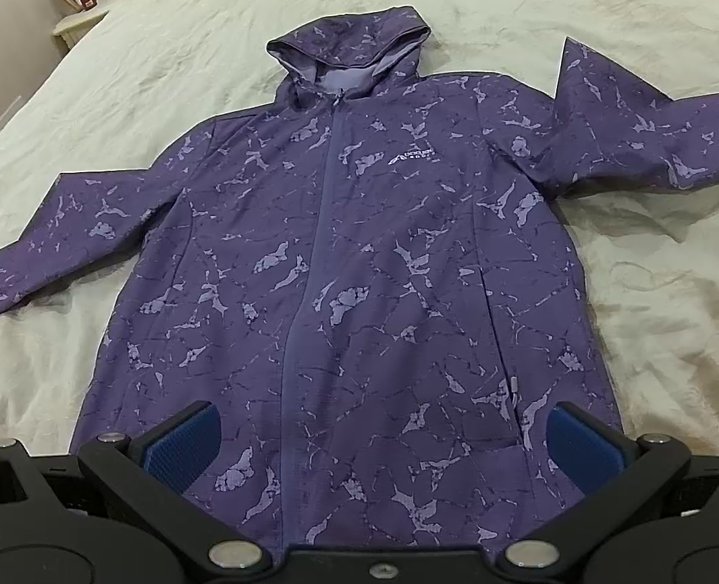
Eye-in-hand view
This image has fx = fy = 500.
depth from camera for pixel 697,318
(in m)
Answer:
0.297 metres from the camera.
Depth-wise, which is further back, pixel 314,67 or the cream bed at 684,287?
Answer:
Looks like pixel 314,67.
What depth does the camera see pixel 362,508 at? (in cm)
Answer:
Approximately 29.6 centimetres.
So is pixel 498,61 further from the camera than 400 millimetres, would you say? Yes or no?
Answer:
yes
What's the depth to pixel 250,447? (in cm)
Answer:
33.7 centimetres from the camera.
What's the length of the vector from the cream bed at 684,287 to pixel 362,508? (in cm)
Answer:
Close to 27.3 centimetres.
